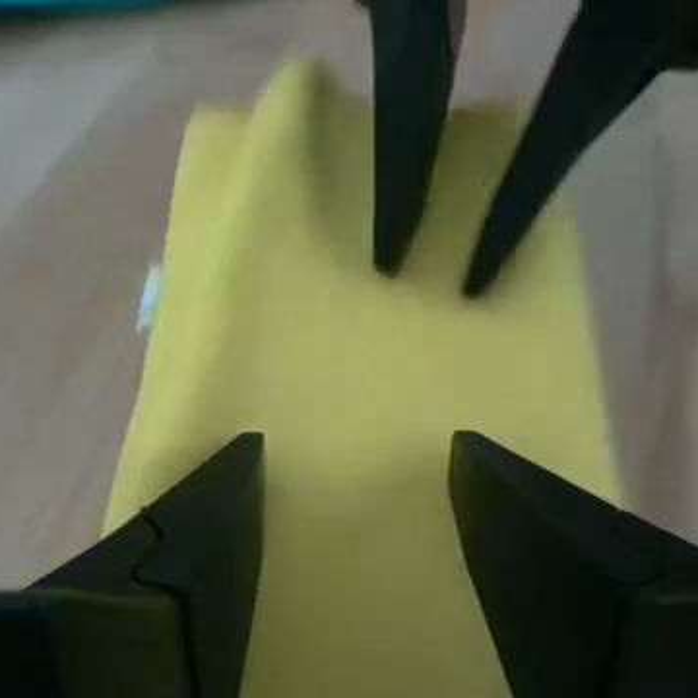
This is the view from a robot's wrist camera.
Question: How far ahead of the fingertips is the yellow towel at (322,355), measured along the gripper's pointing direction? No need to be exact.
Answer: About 3 centimeters.

